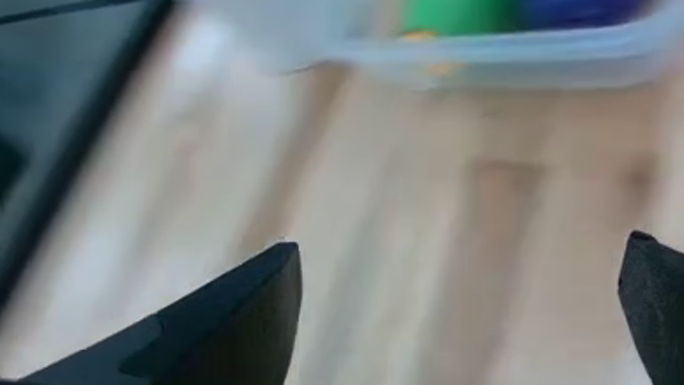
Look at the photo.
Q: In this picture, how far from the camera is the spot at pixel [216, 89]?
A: around 40.4 centimetres
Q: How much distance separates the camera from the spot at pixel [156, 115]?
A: around 43.5 centimetres
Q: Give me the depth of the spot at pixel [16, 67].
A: around 304.4 centimetres
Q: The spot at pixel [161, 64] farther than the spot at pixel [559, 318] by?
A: around 26.2 centimetres
